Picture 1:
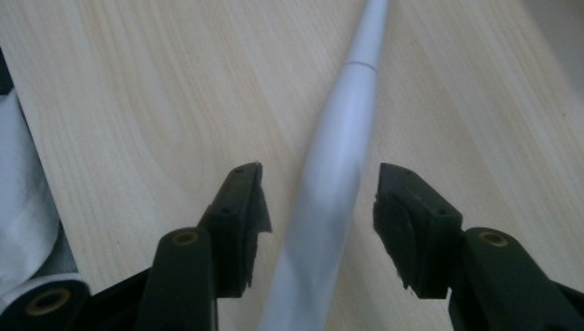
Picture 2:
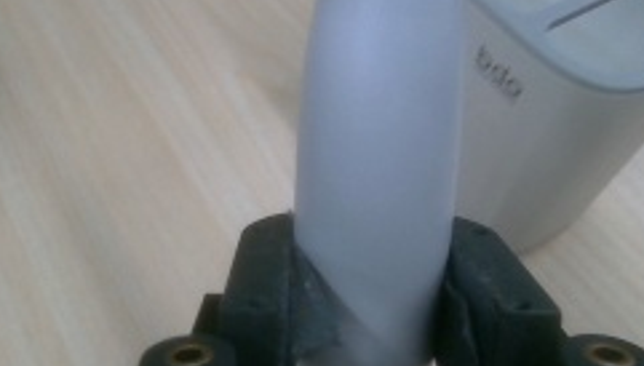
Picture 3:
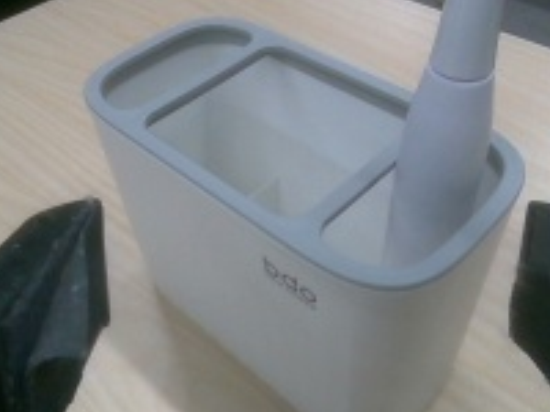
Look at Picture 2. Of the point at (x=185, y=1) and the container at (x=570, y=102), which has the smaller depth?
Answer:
the container at (x=570, y=102)
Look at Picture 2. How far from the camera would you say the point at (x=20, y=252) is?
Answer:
~253 mm
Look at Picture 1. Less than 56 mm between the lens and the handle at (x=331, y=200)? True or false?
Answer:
false
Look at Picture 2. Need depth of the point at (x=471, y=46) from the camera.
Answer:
~196 mm
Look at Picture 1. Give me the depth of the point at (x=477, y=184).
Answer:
~141 mm
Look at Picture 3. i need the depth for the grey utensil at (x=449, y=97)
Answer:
~146 mm
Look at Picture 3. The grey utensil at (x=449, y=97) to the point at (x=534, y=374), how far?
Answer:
~159 mm
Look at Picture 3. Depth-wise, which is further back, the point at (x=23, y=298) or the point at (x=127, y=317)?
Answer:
the point at (x=127, y=317)
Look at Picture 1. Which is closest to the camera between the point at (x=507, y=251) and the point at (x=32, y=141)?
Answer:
the point at (x=507, y=251)
